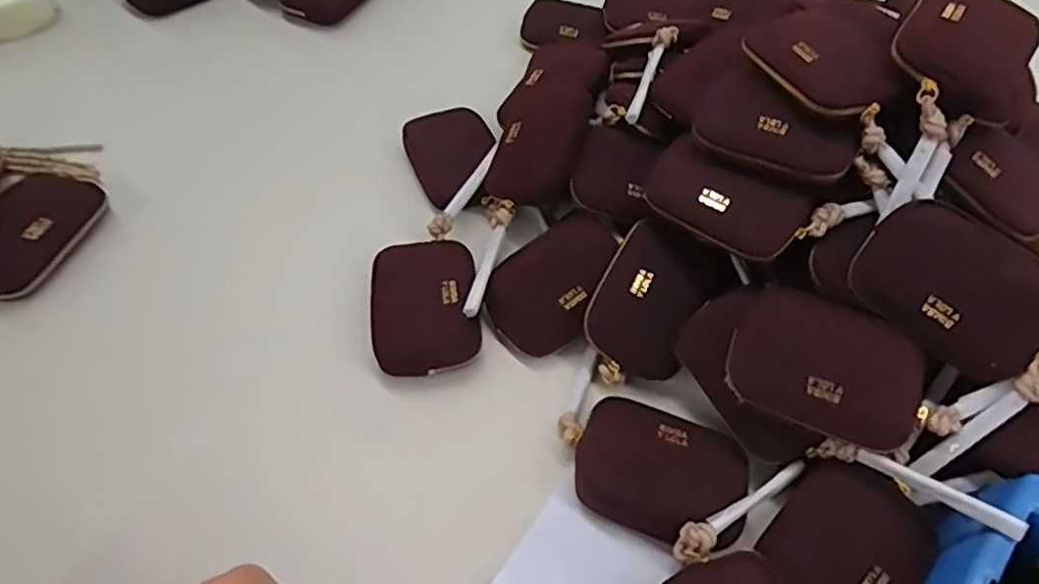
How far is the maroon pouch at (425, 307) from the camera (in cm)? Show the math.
Edges: (425, 241), (425, 375)
Real size ~ 10.7 cm
Size in the image = 375 - 241 = 134 px
Focal length ~ 640 px
Depth = focal length * real size / size in the image = 640 * 10.7 / 134 = 51.1 cm
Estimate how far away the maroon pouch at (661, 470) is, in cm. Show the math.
Edges: (584, 428), (747, 493)
Real size ~ 12.1 cm
Size in the image = sqrt((747 - 584)**2 + (493 - 428)**2) = 175 px
Depth = focal length * real size / size in the image = 640 * 12.1 / 175 = 44.3 cm
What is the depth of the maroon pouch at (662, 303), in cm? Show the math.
Edges: (692, 236), (611, 373)
Real size ~ 12.2 cm
Size in the image = sqrt((692 - 611)**2 + (373 - 236)**2) = 159 px
Depth = focal length * real size / size in the image = 640 * 12.2 / 159 = 49.1 cm
